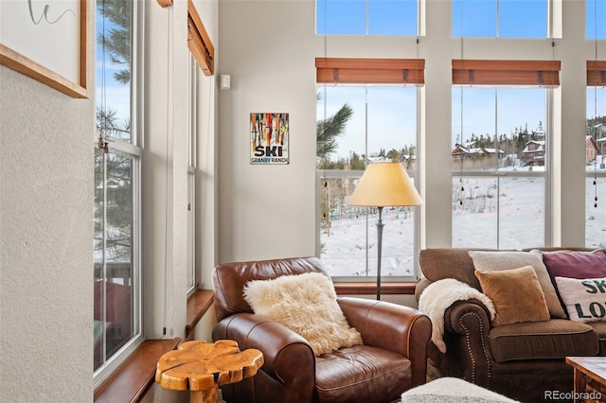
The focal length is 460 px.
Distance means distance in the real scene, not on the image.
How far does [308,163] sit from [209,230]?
0.97 m

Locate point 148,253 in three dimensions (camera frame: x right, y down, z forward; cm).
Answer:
(-72, 24, 212)

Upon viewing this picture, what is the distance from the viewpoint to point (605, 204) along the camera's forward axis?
13.0ft

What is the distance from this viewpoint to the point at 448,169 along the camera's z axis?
3.81m

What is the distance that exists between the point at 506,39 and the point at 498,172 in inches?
44.2

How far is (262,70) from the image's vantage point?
3.75 metres

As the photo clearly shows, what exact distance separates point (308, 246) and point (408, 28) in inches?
79.6

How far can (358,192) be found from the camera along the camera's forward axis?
3.13 m

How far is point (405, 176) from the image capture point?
309cm

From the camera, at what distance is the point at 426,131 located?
380cm

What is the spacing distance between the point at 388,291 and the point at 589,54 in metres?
2.63

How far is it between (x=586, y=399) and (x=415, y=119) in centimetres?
244

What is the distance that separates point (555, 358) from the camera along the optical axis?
2686mm

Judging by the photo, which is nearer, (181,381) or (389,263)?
(181,381)

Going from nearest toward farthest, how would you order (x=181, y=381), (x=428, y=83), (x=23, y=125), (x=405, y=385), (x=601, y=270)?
(x=23, y=125) < (x=181, y=381) < (x=405, y=385) < (x=601, y=270) < (x=428, y=83)

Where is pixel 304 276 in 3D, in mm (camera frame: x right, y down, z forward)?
(8, 450, 2734)

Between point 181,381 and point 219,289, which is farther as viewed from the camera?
point 219,289

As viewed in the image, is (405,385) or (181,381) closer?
(181,381)

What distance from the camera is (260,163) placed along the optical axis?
374cm

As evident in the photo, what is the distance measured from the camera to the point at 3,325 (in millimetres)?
774

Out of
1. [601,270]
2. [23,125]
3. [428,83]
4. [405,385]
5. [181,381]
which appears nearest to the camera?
[23,125]

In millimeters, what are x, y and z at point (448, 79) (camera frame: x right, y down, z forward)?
(1209, -1012, 3809)

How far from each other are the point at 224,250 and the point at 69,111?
109 inches
